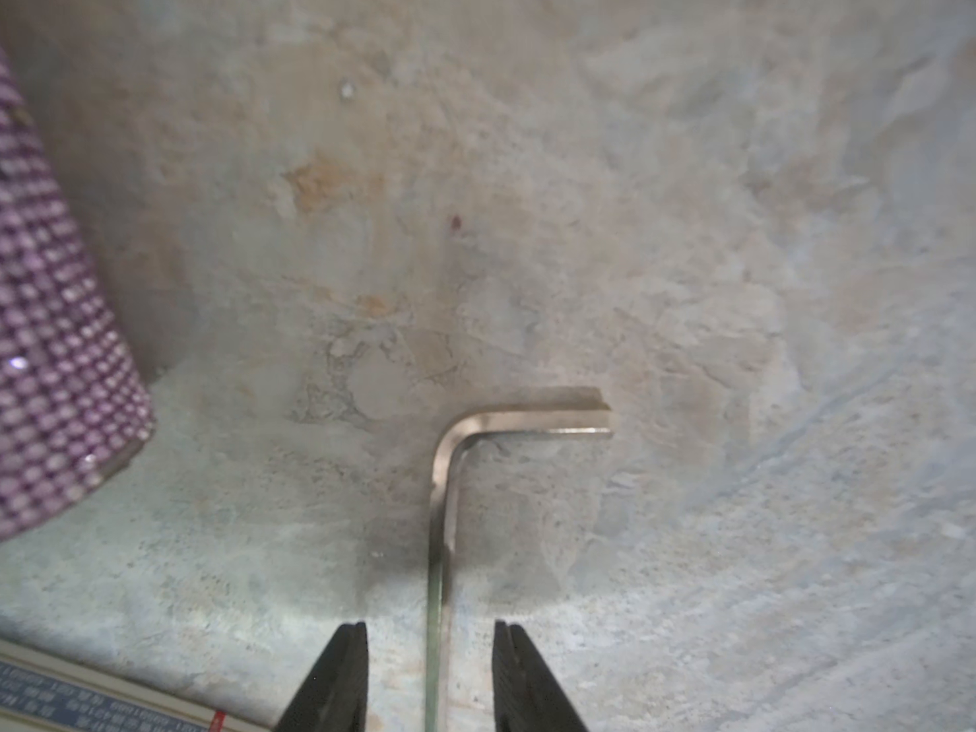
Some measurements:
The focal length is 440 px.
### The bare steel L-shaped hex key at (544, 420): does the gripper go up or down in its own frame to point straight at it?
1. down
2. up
2.

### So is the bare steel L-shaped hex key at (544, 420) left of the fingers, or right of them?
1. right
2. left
1.

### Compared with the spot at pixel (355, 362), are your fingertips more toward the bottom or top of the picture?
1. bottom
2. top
1.

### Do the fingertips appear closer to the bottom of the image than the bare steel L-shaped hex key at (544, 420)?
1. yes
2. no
1.

